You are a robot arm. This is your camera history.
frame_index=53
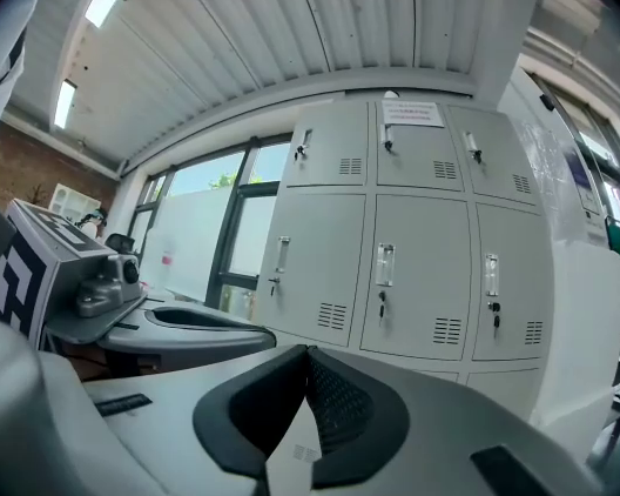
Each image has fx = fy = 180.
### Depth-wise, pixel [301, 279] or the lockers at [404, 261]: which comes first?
the lockers at [404, 261]

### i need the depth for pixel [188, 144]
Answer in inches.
74.4 inches

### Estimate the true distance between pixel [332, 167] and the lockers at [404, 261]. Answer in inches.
14.2 inches

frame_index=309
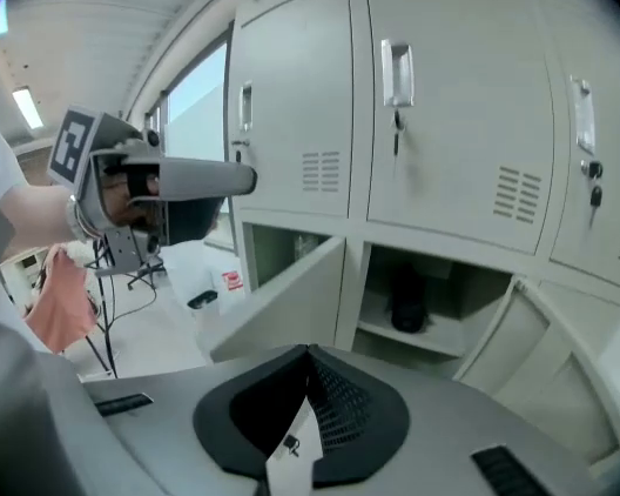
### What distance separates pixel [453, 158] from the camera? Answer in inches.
7.0 inches

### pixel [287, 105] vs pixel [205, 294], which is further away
pixel [205, 294]

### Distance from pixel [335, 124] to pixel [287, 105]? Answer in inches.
3.9 inches

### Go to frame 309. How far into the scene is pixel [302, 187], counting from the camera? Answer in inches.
11.9 inches

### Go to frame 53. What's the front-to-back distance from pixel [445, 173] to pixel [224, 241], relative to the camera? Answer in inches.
41.7 inches

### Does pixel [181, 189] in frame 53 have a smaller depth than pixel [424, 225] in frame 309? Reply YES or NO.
NO

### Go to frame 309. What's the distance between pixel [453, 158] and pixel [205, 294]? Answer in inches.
64.3 inches

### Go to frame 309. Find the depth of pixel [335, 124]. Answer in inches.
9.5 inches

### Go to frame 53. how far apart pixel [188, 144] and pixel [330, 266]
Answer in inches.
102.1 inches

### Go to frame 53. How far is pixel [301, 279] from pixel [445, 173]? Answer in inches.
20.6 inches

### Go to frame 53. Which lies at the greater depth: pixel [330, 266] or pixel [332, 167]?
pixel [332, 167]

